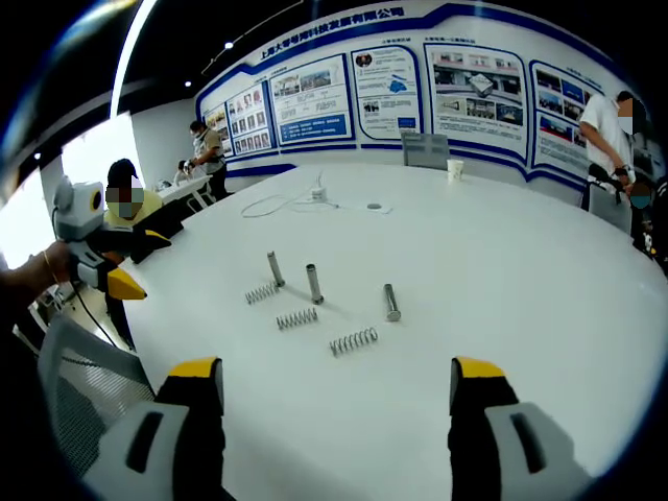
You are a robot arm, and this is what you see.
> Length of the straight line joining the wall posters near (x=314, y=99) and the spot at (x=288, y=79)?
0.5 m
> If you measured straight from the spot at (x=494, y=176) to the spot at (x=444, y=165) with a ruler, what would you get?
0.6 m
> Which of the two, the wall posters near (x=314, y=99) or the spot at (x=444, y=165), is further from the camera?
the wall posters near (x=314, y=99)
> Which is more close to camera, the spot at (x=380, y=103) or the spot at (x=212, y=288)?
the spot at (x=212, y=288)
> Where along the depth axis is the spot at (x=436, y=127), counting from the camera?
1.7 m
